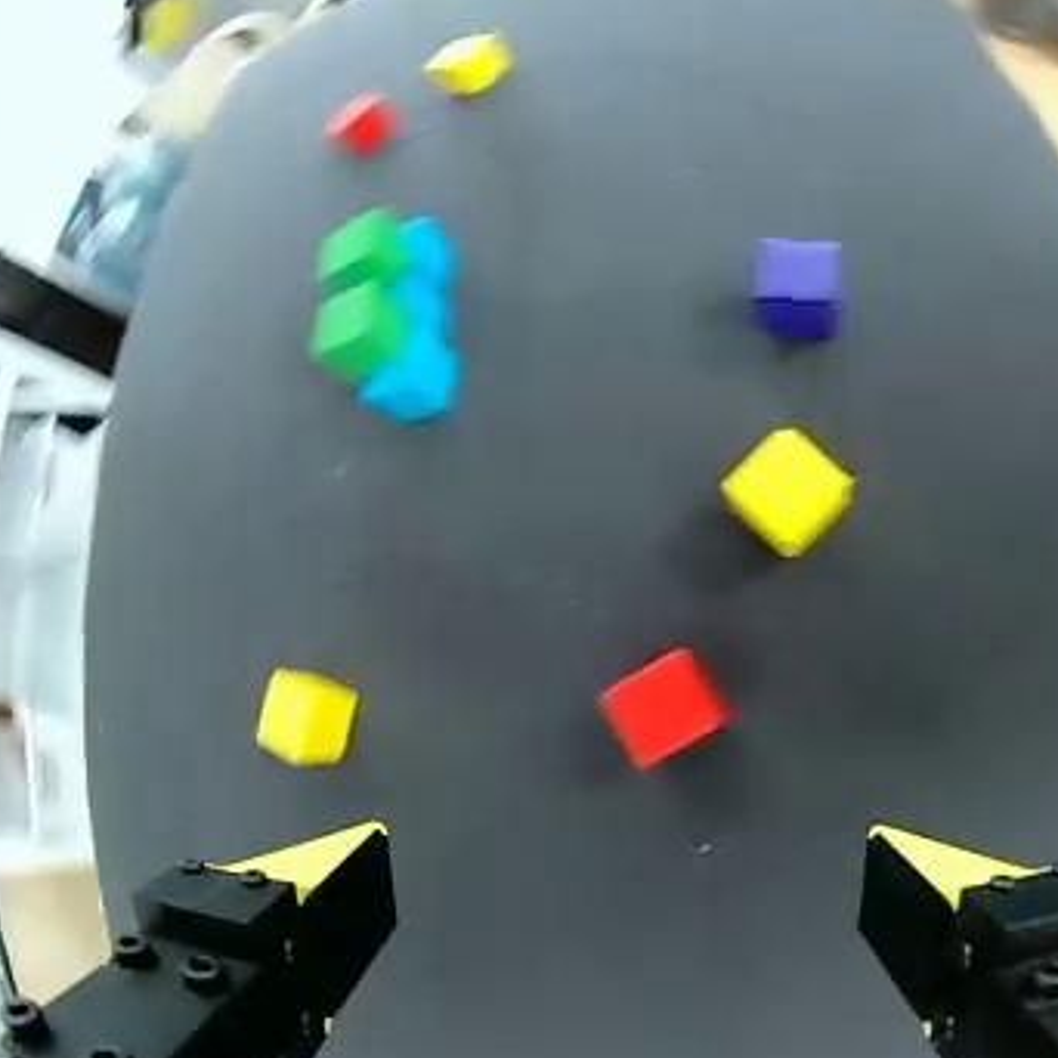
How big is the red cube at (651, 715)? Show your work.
Physical span: about 3.5 cm
Opposite edges: (619, 735), (709, 681)
Span in pixels = sqrt((709 - 619)^2 + (735 - 681)^2) = 105 px
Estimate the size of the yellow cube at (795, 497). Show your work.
Physical span: about 3.7 cm
Opposite edges: (750, 452), (827, 528)
Span in pixels = sqrt((827 - 750)^2 + (528 - 452)^2) = 108 px
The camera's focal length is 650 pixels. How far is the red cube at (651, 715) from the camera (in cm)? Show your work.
Depth = focal length * physical span / span in pixels = 650 * 3.5 / 105 = 21.7 cm
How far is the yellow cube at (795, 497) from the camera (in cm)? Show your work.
Depth = focal length * physical span / span in pixels = 650 * 3.7 / 108 = 22.3 cm
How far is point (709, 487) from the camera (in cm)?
25.1
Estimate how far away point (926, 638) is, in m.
0.221
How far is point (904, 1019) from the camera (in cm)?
19.9
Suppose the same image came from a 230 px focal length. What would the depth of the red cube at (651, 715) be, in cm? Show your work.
Depth = focal length * physical span / span in pixels = 230 * 3.5 / 105 = 7.7 cm
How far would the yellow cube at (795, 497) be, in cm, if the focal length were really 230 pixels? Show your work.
Depth = focal length * physical span / span in pixels = 230 * 3.7 / 108 = 7.9 cm
